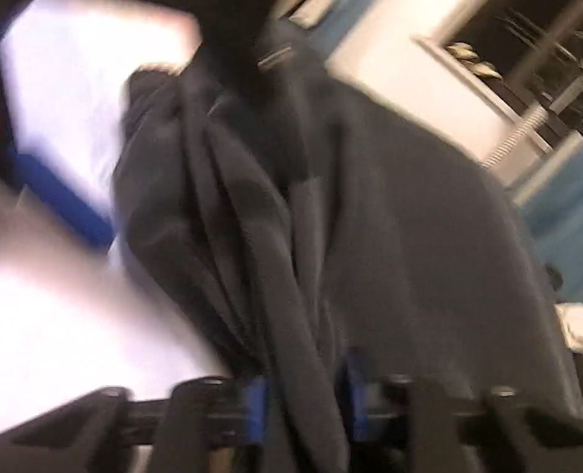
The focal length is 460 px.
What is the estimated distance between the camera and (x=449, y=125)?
61.57 inches

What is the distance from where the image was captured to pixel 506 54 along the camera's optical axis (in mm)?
1534

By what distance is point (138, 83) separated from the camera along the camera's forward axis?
24.3 centimetres

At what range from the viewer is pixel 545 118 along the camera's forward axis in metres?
1.037

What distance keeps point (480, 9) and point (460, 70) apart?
0.307m

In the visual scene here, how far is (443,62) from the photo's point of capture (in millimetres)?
1574

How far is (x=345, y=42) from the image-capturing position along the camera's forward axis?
1.829 metres

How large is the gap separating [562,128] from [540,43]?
570 millimetres

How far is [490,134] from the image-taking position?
147.1 cm

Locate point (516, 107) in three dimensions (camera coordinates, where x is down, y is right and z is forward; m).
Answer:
(-0.468, 0.801, 1.483)

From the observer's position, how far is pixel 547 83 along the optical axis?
1.113 metres

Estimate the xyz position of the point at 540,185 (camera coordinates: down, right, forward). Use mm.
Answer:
(-132, 617, 1033)

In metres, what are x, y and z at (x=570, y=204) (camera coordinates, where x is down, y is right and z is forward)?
(-0.104, 0.848, 1.232)

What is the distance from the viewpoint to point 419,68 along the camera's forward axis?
164.1 cm
